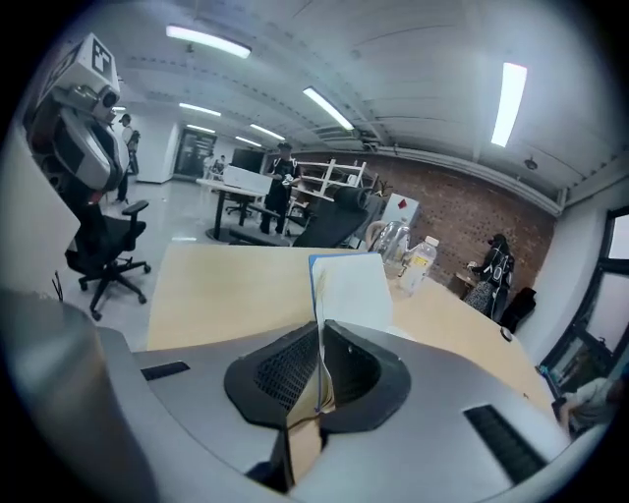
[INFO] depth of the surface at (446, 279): 2318 mm
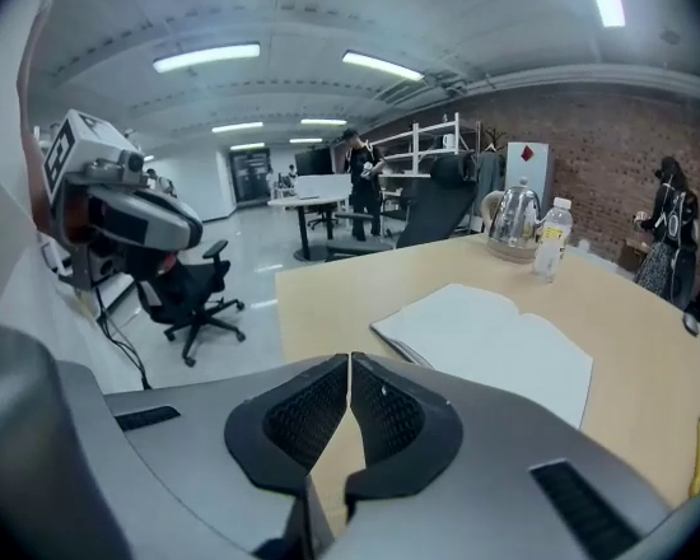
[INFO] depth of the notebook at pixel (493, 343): 224 mm
